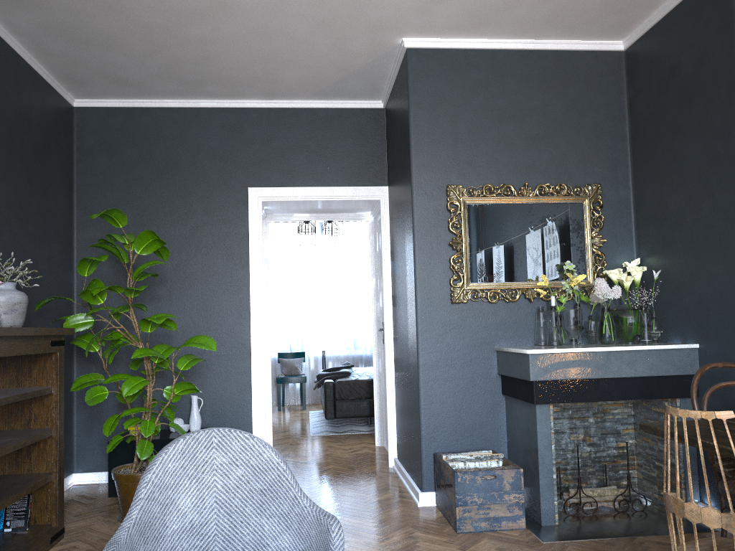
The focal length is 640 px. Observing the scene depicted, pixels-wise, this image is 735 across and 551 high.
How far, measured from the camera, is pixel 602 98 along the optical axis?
430cm

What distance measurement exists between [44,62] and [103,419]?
2.63 metres

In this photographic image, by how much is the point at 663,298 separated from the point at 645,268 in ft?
0.69

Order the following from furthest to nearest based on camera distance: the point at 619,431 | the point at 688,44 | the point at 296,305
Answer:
1. the point at 296,305
2. the point at 619,431
3. the point at 688,44

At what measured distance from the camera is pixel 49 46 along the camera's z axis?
4.13 m

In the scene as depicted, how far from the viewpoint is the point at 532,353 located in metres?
3.49

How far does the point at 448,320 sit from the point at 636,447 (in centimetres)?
145

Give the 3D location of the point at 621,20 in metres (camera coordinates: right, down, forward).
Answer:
(1.60, -1.67, 4.00)

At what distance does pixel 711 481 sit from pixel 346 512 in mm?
2081

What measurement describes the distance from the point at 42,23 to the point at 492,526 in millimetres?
3907

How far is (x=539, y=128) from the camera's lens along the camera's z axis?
13.9 ft

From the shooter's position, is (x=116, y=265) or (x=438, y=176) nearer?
(x=438, y=176)

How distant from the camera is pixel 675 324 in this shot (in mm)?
3812

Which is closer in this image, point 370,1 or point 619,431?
point 370,1

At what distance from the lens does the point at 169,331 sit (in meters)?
5.02

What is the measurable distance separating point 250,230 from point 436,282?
176 cm

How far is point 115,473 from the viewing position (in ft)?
12.4

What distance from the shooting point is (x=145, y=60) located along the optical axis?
4376 mm

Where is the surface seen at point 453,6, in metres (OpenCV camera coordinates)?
(0.51, -1.65, 3.76)

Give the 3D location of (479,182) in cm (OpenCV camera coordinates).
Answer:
(73, -68, 417)

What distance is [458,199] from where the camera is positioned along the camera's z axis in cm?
412

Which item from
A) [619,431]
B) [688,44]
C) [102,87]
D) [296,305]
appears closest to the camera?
[688,44]

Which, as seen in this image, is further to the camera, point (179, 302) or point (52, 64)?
point (179, 302)
